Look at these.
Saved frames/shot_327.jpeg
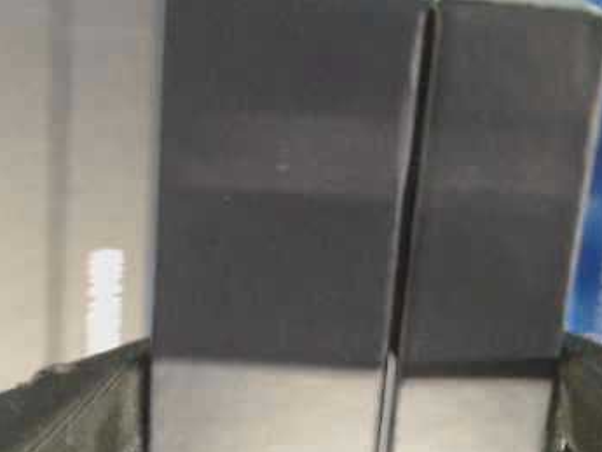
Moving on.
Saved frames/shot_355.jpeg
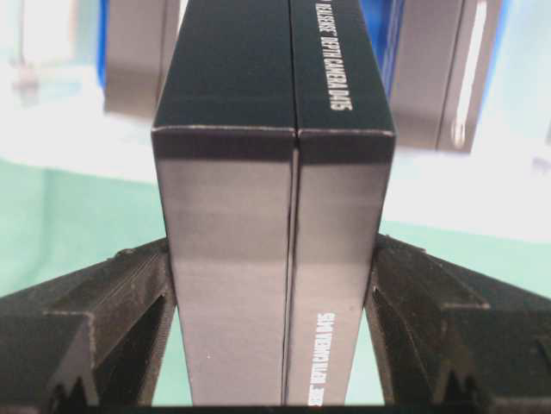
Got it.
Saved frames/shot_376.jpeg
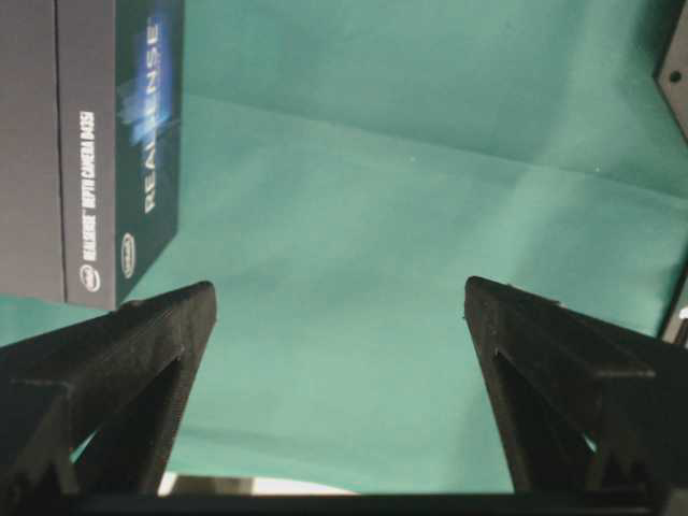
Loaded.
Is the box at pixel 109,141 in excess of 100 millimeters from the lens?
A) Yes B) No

A

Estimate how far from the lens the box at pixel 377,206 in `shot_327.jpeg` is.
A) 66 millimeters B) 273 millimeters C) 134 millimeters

C

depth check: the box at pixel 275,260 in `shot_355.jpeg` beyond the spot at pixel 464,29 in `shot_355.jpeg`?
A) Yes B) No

B

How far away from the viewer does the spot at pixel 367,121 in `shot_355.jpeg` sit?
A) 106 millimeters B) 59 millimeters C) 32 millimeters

A

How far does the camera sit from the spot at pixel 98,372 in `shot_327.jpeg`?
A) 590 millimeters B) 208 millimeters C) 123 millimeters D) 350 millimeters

C

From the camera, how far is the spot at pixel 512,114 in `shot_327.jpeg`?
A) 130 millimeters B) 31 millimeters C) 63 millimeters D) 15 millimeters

A

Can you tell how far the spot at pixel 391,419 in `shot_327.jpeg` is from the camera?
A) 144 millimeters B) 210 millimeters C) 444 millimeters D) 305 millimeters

A

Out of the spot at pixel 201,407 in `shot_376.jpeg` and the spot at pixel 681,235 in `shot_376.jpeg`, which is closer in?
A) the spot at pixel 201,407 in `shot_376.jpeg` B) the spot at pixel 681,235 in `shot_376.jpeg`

B

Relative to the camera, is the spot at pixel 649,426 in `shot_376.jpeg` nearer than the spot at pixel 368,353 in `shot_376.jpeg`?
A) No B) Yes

B

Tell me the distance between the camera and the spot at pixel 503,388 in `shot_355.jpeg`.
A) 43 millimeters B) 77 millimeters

B

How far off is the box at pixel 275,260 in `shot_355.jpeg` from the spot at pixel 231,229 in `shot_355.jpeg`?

15 millimeters

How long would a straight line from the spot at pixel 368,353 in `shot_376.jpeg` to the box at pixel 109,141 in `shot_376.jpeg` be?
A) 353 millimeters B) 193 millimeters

B

